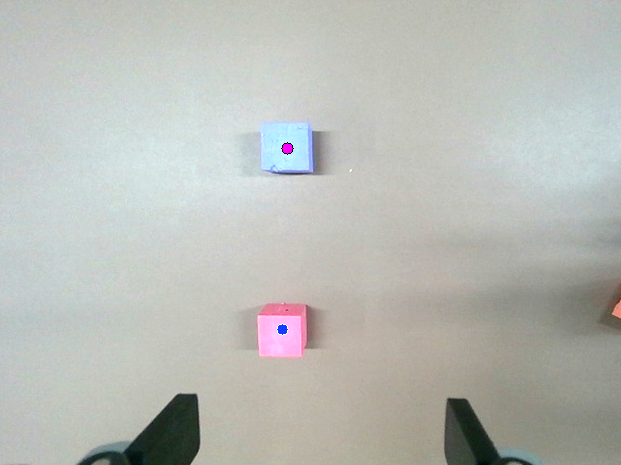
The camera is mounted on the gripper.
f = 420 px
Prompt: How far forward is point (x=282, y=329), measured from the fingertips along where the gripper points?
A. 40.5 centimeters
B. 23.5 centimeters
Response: A

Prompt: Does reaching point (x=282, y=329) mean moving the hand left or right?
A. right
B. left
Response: B

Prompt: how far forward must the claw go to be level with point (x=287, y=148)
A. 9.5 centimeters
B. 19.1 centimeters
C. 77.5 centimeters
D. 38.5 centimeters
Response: D

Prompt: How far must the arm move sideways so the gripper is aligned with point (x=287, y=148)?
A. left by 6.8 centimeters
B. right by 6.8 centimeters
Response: A

